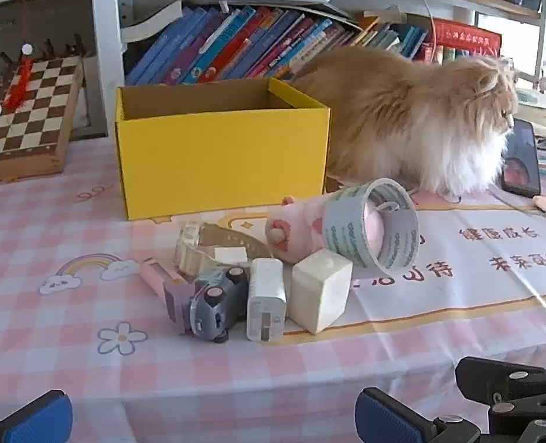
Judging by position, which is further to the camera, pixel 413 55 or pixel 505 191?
pixel 413 55

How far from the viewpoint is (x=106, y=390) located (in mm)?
265

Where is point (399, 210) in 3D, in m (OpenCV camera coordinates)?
(0.115, -0.012, 0.385)

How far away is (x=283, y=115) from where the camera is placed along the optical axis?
0.469 metres

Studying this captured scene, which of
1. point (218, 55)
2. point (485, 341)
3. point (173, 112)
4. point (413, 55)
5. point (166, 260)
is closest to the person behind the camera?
point (485, 341)

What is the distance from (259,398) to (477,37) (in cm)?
99.0

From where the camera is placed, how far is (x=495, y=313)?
366 millimetres

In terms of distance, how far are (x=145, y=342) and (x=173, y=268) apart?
0.085 meters

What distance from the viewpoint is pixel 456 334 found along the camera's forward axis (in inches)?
13.32

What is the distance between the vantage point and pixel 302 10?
2.627 feet

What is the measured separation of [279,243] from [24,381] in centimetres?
24.6

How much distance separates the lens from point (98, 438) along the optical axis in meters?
0.278

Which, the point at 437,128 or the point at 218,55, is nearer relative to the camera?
the point at 437,128

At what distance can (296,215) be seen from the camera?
0.388 m

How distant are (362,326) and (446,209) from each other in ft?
0.917

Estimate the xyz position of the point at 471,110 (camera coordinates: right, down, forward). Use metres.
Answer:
(0.254, -0.147, 0.506)

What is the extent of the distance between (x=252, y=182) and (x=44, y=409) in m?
0.408

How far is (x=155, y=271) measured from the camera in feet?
1.203

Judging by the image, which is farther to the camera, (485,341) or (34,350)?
(485,341)

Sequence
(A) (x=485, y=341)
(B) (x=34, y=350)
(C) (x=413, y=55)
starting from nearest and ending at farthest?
(B) (x=34, y=350) → (A) (x=485, y=341) → (C) (x=413, y=55)

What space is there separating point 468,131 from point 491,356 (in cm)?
30.9

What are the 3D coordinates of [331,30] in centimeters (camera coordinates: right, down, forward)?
(12.7, -39.2, 83.1)

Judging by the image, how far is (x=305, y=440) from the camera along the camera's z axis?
32.0 cm
